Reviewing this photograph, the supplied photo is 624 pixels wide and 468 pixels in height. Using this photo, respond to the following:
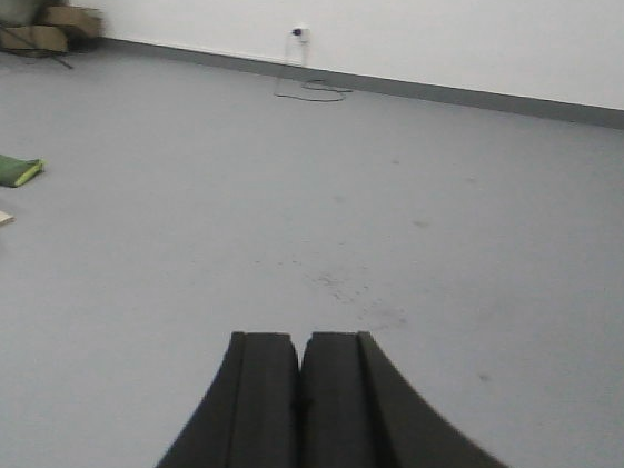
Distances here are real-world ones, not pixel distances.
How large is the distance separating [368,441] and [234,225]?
6.299 feet

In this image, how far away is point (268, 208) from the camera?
2.11 meters

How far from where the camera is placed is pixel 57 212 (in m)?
2.19

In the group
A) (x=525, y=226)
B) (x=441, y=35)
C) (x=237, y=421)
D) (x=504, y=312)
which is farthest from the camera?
(x=441, y=35)

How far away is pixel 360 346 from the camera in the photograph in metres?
0.15

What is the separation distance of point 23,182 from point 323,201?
139.1 cm

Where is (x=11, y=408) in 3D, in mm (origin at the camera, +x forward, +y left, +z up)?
(1295, 701, -408)

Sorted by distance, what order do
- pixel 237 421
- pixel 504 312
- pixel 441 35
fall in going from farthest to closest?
pixel 441 35, pixel 504 312, pixel 237 421

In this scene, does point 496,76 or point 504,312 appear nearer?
point 504,312

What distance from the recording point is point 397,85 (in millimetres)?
3402

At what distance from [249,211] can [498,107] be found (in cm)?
173.2

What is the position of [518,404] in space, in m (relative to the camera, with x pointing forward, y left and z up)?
(1.259, -0.461, -0.380)

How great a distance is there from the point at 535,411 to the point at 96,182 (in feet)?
6.41

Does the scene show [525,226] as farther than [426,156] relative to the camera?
No

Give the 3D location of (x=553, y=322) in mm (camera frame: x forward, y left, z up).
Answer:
(1490, -637, -235)

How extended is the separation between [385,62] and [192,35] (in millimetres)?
1675

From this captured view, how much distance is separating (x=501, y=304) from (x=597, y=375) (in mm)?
307

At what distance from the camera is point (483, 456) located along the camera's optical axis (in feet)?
0.34

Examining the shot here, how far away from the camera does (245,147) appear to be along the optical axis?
2678 mm

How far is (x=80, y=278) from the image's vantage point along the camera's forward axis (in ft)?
5.78

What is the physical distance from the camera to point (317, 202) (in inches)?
83.90

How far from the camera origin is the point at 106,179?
2.44 metres

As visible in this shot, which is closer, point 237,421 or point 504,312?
point 237,421
